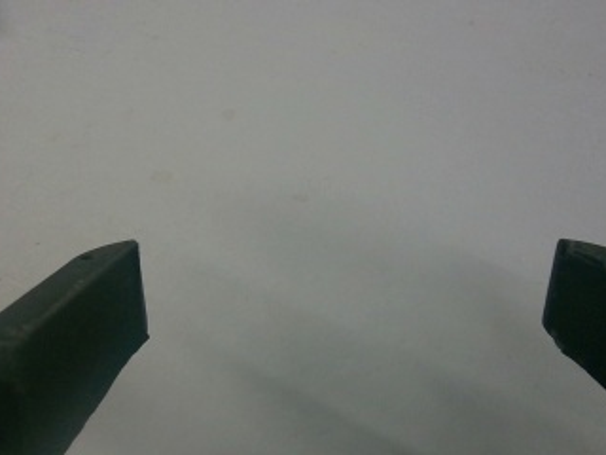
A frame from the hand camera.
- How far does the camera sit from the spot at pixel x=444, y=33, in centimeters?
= 21.3
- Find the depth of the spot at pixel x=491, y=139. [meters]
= 0.170
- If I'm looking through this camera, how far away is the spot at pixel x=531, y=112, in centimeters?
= 17.7
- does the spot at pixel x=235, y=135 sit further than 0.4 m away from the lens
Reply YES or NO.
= NO
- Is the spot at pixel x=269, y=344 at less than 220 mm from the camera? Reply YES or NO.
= YES
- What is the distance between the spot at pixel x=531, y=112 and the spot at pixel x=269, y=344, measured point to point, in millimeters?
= 147
